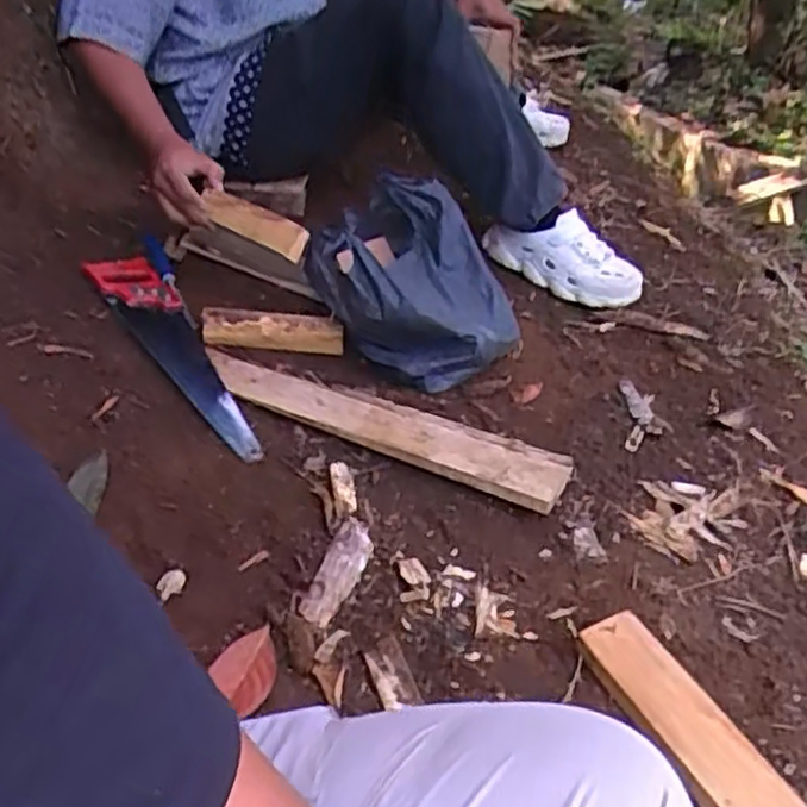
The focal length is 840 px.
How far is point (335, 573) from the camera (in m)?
0.833
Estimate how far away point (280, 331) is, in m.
1.166
